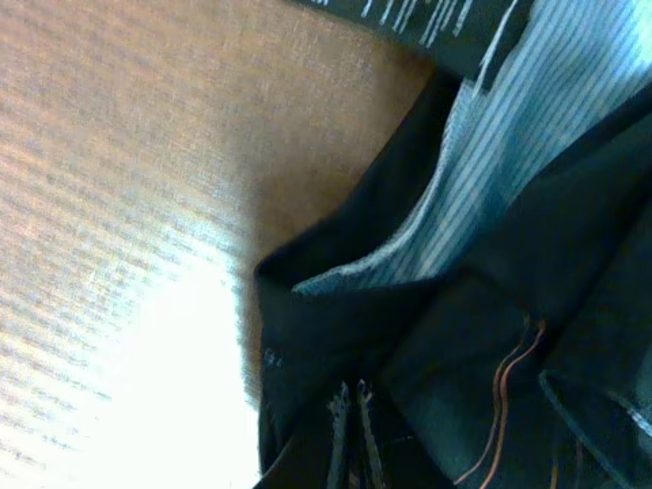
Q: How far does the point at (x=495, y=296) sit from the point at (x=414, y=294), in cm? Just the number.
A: 1.9
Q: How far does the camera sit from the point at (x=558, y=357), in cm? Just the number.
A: 10.5
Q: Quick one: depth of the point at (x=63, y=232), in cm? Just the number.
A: 11.7
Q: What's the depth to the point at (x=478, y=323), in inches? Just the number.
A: 4.1
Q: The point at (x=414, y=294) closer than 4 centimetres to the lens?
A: No
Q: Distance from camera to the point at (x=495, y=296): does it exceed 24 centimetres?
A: No
